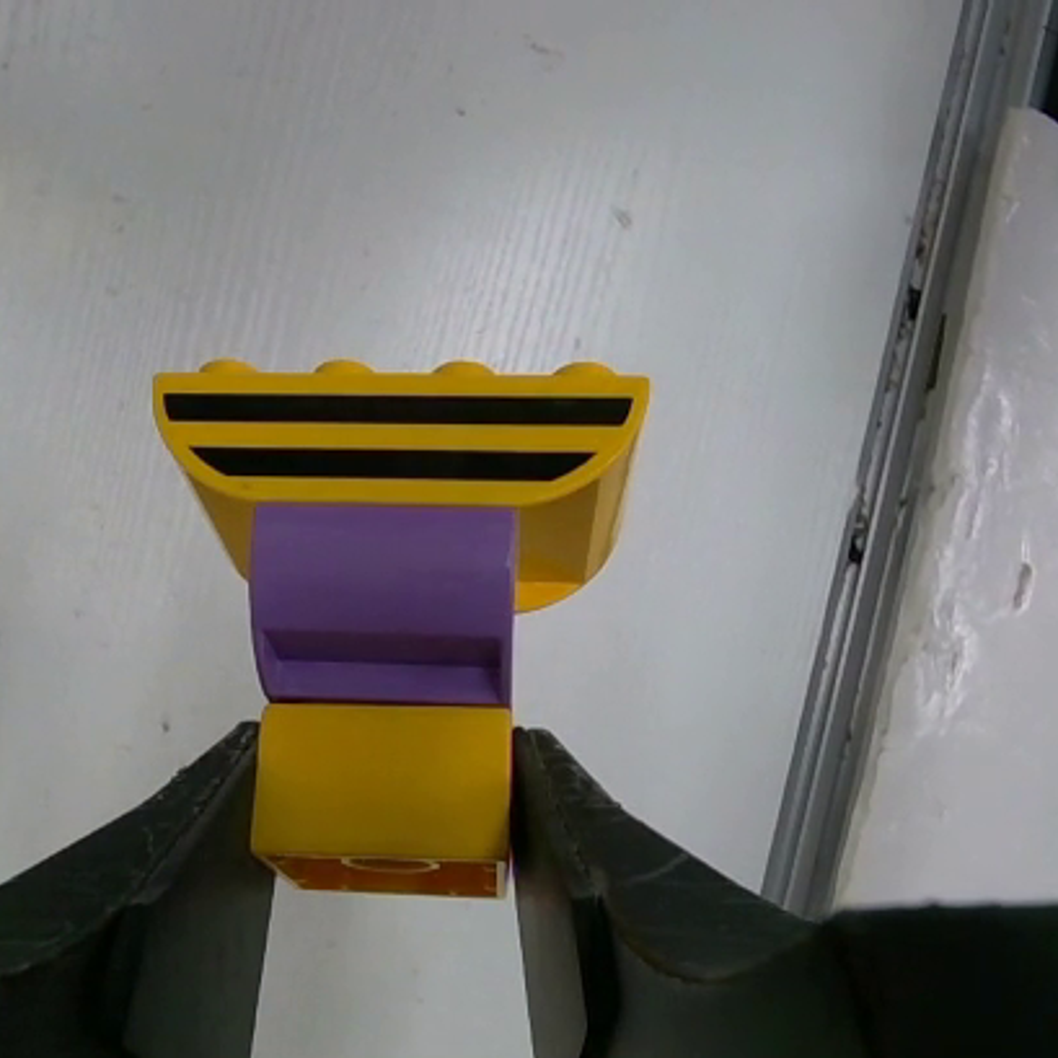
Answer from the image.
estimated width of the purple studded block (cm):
3.1
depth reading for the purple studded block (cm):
12.1
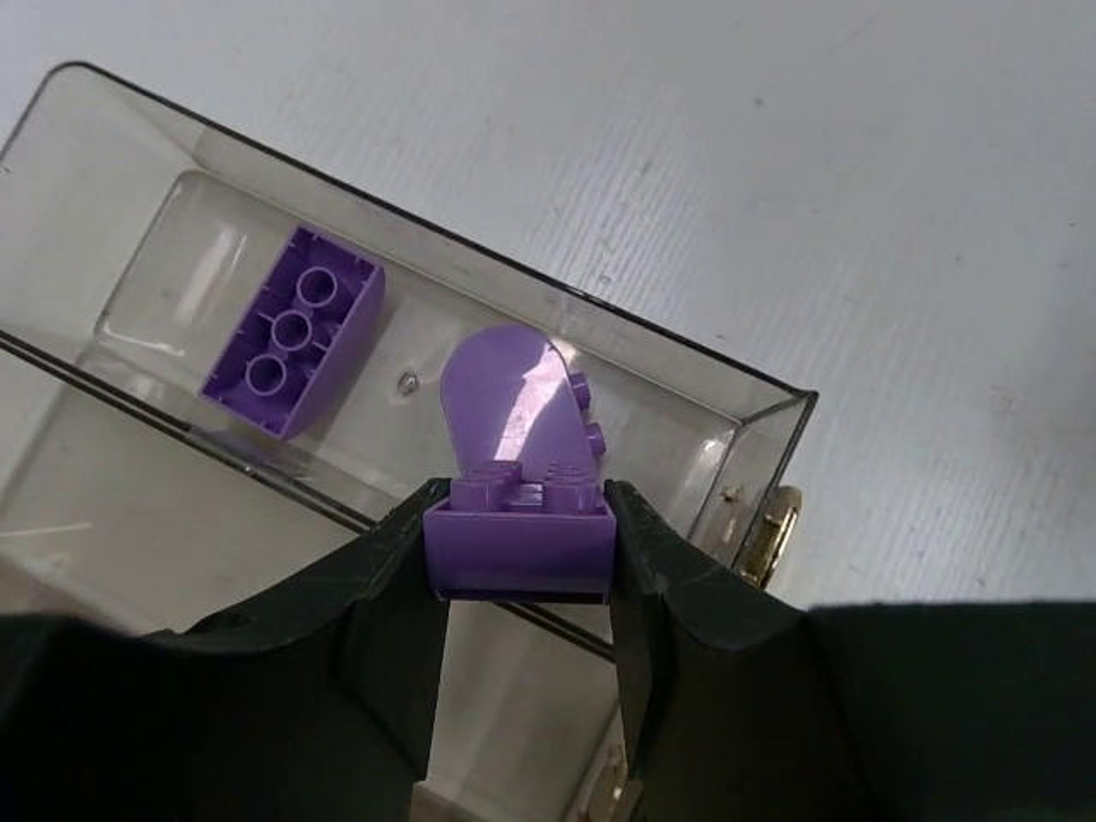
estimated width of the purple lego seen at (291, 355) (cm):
3.8
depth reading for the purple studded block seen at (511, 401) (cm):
19.6
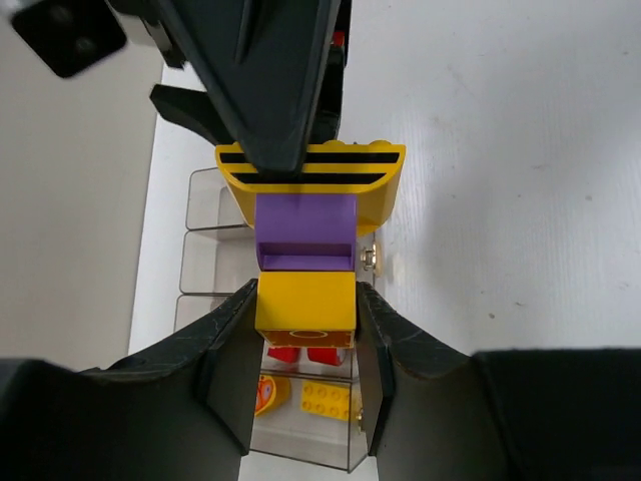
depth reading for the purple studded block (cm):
12.1
